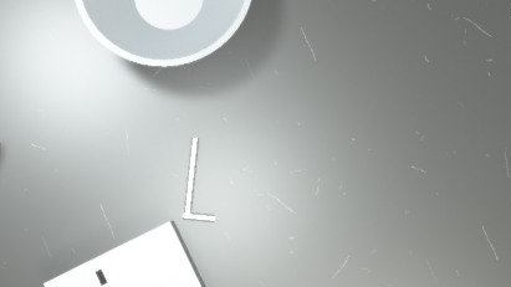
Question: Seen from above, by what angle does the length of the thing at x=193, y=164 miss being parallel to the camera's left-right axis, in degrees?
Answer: 85°

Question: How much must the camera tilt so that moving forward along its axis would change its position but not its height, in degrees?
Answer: 85°

